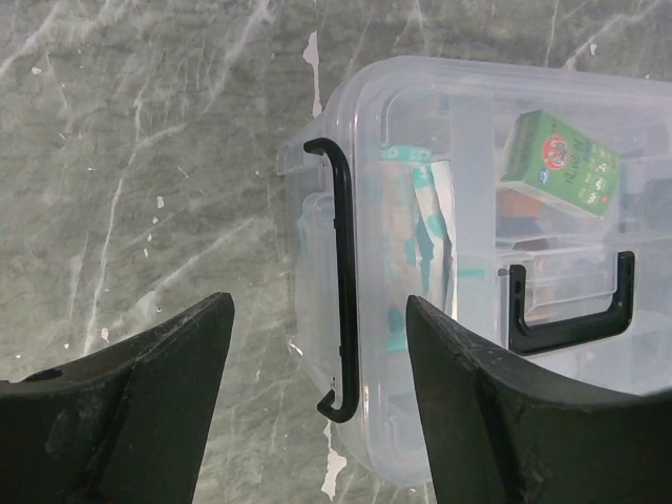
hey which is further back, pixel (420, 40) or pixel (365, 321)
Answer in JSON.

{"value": "pixel (420, 40)"}

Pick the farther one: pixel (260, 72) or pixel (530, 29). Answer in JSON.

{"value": "pixel (530, 29)"}

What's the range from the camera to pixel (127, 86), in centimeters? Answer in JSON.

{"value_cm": 22.9}

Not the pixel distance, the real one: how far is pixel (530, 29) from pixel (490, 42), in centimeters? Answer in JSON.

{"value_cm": 4.3}

